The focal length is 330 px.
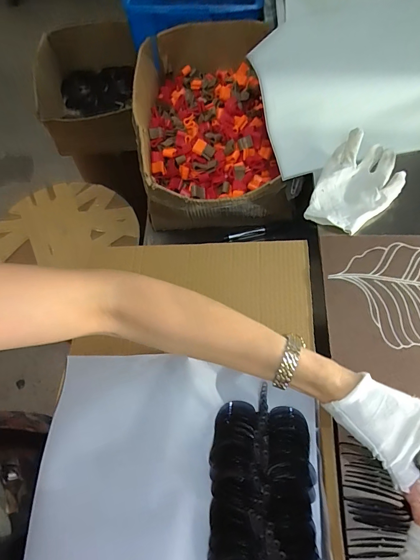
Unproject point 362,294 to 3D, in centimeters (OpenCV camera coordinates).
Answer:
(20.1, 2.3, 43.1)

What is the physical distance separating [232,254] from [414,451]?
0.313 meters

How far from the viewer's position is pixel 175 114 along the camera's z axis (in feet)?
2.475

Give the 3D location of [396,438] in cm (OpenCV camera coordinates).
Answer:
(15.9, 13.6, 26.1)

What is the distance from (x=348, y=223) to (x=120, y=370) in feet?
1.196

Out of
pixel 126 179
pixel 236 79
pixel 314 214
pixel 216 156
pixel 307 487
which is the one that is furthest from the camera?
pixel 126 179

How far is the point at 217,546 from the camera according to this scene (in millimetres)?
302

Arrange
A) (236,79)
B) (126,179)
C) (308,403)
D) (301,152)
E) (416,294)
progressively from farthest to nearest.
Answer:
(126,179) > (236,79) > (301,152) > (416,294) > (308,403)

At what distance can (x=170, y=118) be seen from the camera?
747 millimetres

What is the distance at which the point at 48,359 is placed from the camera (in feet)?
4.267

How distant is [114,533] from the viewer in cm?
30.4

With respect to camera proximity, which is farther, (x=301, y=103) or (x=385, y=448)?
(x=301, y=103)

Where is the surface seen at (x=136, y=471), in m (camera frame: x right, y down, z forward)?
(-0.080, 0.210, 0.335)

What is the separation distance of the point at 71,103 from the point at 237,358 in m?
1.214

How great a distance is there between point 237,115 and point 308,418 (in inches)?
23.29

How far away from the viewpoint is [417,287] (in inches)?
16.96

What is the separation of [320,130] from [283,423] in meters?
0.459

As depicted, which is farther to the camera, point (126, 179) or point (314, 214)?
point (126, 179)

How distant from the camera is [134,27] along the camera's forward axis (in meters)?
0.859

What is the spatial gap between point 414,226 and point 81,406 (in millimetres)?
516

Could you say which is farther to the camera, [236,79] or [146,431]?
[236,79]

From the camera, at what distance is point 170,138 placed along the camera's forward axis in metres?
0.714

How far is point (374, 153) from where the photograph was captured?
545 millimetres
